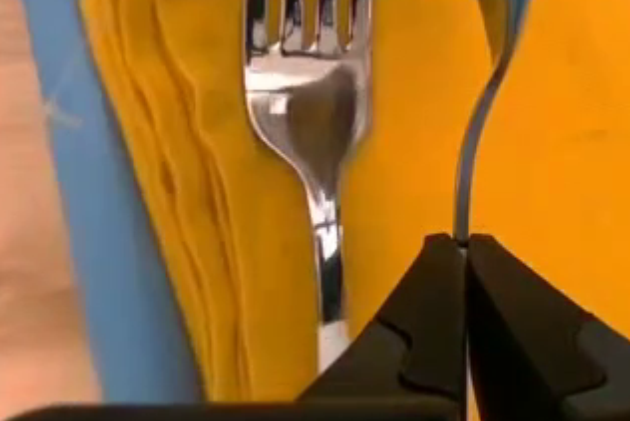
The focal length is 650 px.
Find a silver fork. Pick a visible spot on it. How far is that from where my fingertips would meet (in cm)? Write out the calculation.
Where the fingertips would meet: at (454, 257), depth ≈ 11.0 cm
Silver fork: at (306, 74), depth ≈ 12.2 cm
Ahead = object depth - fingertip depth = 12.2 - 11.0 = 1.2 cm
Right of the fingertips ≈ -2.7 cm
Down from the fingertips ≈ -3.2 cm
Total distance = √(ahead² + right² + down²) = √(1.2² + (-2.7)² + (-3.2)²) = 4.4 cm
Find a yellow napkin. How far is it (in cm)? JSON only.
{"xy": [595, 200], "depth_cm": 13.9}
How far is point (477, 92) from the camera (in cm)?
13.2
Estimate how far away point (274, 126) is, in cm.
12.0
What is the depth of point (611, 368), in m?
0.06
